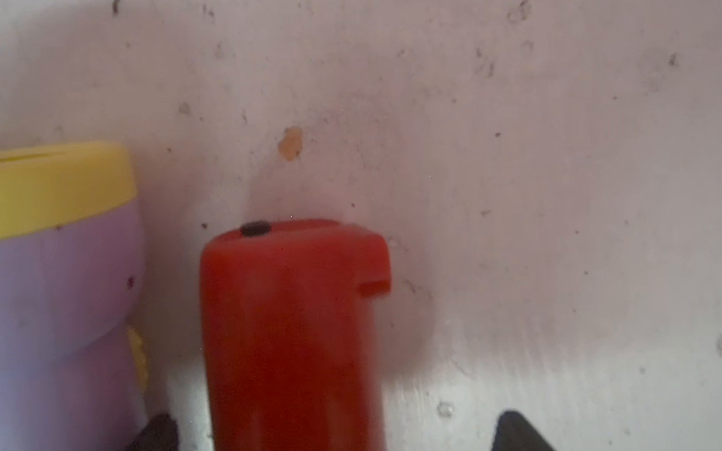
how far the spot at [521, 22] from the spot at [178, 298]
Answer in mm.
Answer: 106 millimetres.
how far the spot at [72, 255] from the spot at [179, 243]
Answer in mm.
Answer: 37 millimetres.
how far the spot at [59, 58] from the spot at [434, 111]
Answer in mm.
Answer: 89 millimetres.
